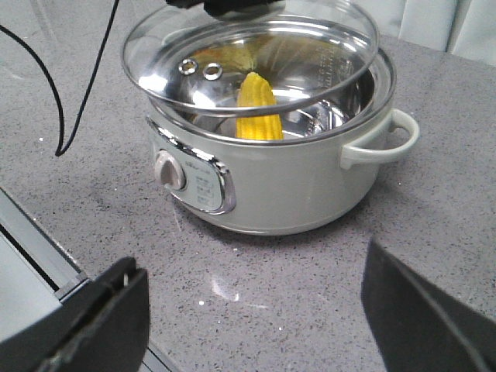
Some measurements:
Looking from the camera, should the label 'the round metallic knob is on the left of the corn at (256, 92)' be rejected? no
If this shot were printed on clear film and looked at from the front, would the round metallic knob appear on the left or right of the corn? left
